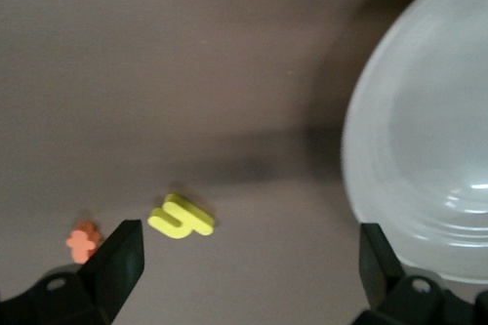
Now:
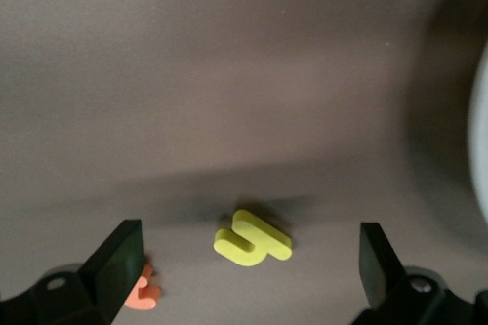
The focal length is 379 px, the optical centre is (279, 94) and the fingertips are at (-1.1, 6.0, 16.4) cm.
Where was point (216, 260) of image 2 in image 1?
[152, 232]
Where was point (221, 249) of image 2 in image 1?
[154, 223]
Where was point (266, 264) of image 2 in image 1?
[191, 237]
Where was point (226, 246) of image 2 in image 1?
[159, 222]
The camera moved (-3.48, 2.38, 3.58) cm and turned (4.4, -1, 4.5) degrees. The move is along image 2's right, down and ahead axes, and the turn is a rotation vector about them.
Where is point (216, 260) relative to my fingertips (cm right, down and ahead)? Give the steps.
In image 1: (152, 232)
Lens distortion: small
Without the rotation = (152, 232) rotated by (-4.4, 1, -4.5) degrees = (168, 275)
Disparity in x = 168 - 216 = -48 px
Pixels from centre = 168 - 279 = -111 px
Depth = (focal length * move right - pixels from centre * move ahead) / disparity = (379 * (-3.48) - (-111) * 3.58) / (-48) = (-1318.92 - (-397.38)) / (-48) = -921.54 / (-48) = 19.2 cm
Right of the camera = (x - centre x) * depth / focal length = (216 - 279) * 19.2 / 379 = -3.2 cm
Down from the camera = (y - centre y) * depth / focal length = (260 - 94) * 19.2 / 379 = 8.4 cm
Offset = (right, down, depth) - fingertips = (-3.2, 8.4, 19.2) - (-1.1, 6.0, 16.4) = (-2.1, 2.4, 2.8) cm
Between the fingers? no
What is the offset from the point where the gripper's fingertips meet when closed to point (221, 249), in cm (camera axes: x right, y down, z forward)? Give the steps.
In image 1: (154, 223)
Lens distortion: small
Without the rotation = (154, 223) rotated by (-4.4, 1, -4.5) degrees = (169, 265)
Disparity in x = 169 - 221 = -52 px
Pixels from centre = 169 - 279 = -110 px
Depth = (focal length * move right - pixels from centre * move ahead) / disparity = (379 * (-3.48) - (-110) * 3.58) / (-52) = (-1318.92 - (-393.8)) / (-52) = -925.12 / (-52) = 17.8 cm
Right of the camera = (x - centre x) * depth / focal length = (221 - 279) * 17.8 / 379 = -2.7 cm
Down from the camera = (y - centre y) * depth / focal length = (249 - 94) * 17.8 / 379 = 7.3 cm
Offset = (right, down, depth) - fingertips = (-2.7, 7.3, 17.8) - (-1.1, 6.0, 16.4) = (-1.6, 1.3, 1.4) cm
Between the fingers? maybe
